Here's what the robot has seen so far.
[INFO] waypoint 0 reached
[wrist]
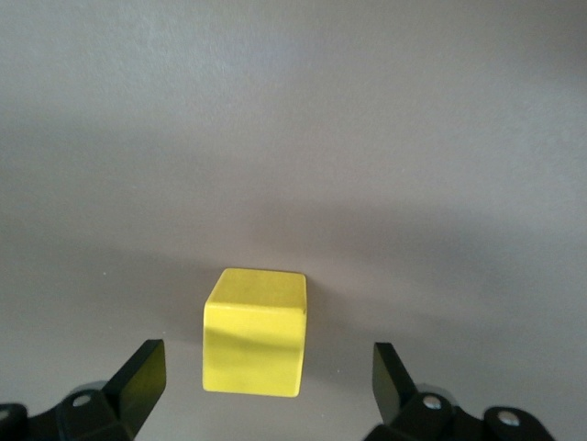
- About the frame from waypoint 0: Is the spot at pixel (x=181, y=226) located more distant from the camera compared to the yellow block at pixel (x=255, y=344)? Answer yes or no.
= yes
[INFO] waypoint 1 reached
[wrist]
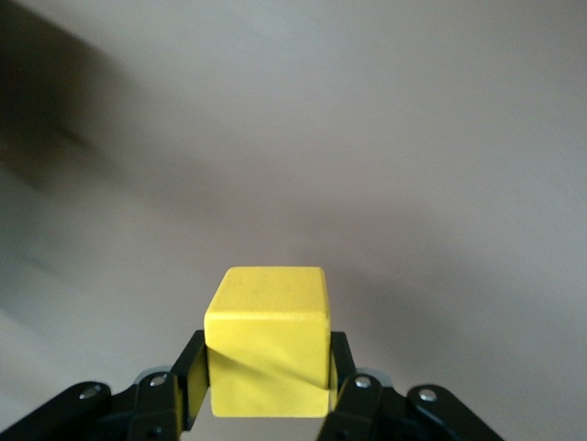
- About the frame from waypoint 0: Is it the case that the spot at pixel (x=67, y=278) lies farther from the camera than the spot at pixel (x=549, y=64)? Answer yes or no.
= yes
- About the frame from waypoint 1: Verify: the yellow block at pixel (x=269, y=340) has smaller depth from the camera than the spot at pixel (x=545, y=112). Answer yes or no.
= yes
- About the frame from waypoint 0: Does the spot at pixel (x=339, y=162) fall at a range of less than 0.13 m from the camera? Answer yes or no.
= no
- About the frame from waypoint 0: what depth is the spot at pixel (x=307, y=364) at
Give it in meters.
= 0.232
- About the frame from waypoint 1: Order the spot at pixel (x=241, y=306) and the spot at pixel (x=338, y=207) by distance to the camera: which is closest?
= spot at pixel (x=241, y=306)
